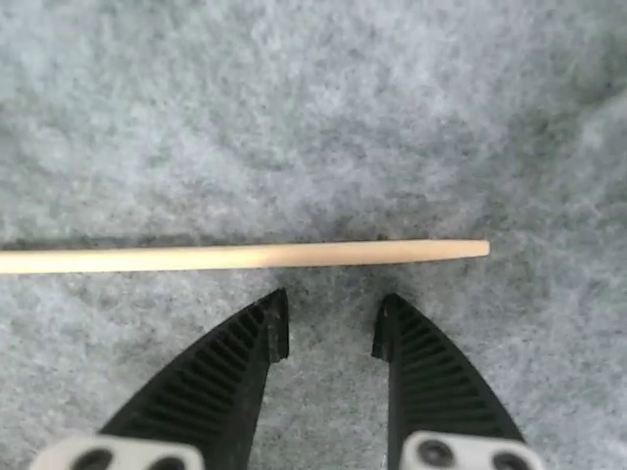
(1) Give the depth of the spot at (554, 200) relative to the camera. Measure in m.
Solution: 0.110 metres.
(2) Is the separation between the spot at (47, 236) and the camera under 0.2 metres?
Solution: Yes.
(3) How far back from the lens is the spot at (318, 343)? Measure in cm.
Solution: 12.4 centimetres.
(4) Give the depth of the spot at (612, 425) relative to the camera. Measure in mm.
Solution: 136 millimetres.
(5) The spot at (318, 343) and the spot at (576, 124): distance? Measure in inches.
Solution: 3.3 inches.
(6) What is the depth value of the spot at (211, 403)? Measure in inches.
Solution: 3.3 inches.
